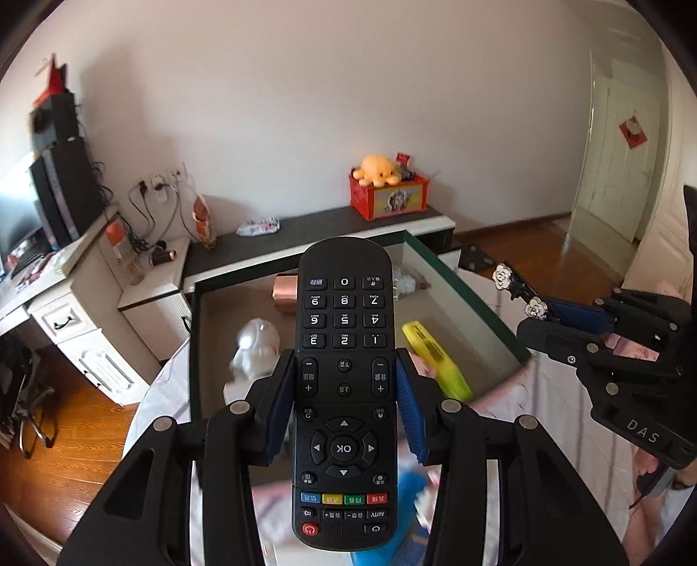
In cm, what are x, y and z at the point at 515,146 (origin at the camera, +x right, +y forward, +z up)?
(120.8, 140.1, 98.4)

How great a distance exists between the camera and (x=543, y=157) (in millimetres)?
1550

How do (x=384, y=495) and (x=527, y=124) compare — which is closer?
(x=384, y=495)

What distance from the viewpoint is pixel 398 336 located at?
279mm

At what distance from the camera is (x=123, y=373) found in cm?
75.2

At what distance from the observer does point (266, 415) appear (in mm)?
74

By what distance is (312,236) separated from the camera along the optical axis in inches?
41.92

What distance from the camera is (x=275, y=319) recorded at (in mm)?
304

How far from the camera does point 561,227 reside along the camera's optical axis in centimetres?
200.9

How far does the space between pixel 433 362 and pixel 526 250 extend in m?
1.98

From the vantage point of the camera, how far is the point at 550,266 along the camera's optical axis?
5.013 feet

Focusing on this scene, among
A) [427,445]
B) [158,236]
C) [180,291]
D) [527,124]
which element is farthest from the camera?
[527,124]

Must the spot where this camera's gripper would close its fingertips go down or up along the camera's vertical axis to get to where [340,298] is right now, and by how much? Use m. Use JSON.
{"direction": "up", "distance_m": 0.029}

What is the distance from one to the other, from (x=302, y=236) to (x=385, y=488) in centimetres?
104.1

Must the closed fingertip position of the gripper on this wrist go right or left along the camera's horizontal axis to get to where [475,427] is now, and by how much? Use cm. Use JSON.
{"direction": "right", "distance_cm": 3.9}

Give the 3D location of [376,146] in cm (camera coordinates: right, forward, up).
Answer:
(16.1, 115.9, 67.0)

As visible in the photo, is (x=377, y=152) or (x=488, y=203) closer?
(x=377, y=152)

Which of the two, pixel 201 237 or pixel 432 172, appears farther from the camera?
pixel 432 172

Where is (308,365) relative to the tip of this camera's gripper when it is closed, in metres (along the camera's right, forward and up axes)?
(-0.014, -0.024, 0.002)

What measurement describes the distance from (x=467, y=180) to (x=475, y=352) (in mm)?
1545

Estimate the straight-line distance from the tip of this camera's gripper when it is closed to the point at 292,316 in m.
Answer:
0.18

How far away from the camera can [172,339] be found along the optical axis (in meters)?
0.94

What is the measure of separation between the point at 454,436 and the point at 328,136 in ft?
4.01

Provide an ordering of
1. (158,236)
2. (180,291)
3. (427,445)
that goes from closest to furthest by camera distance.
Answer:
(427,445) → (180,291) → (158,236)

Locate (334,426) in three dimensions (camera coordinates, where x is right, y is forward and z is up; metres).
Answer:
(-0.003, 0.092, -0.053)

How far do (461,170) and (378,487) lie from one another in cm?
168.4

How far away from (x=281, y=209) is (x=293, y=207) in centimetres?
5.9
